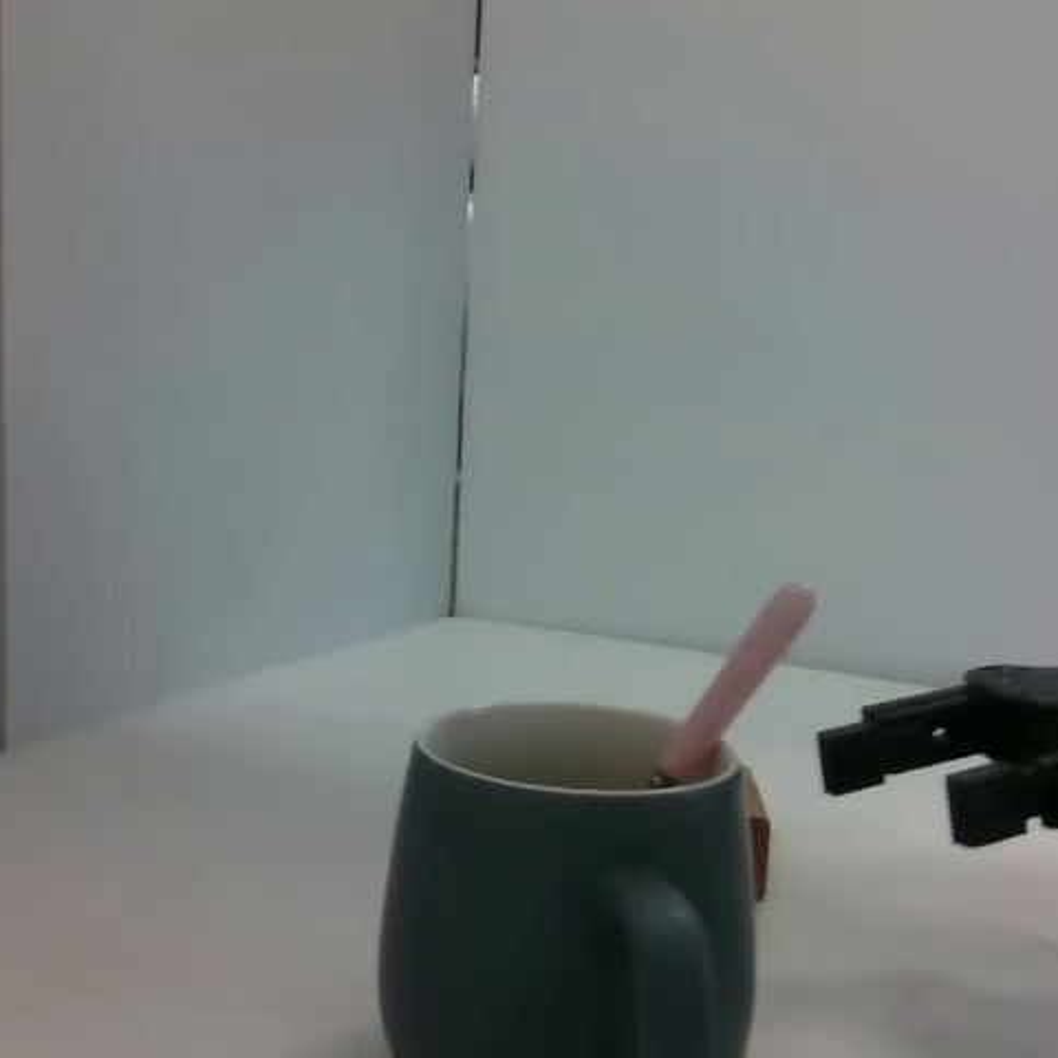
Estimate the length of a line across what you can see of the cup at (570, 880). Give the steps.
True size: about 8.5 cm
Opposite edges: (389, 880), (750, 880)
Size in the image = 750 - 389 = 361 px
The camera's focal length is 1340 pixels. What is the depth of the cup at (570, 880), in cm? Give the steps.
Distance from the camera = focal length * true size / size in the image = 1340 * 8.5 / 361 = 31.6 cm
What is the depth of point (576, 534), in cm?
90.0
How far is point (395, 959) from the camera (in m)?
0.318
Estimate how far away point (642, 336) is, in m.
0.863
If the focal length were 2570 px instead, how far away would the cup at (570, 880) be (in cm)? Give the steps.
Distance from the camera = focal length * true size / size in the image = 2570 * 8.5 / 361 = 60.5 cm
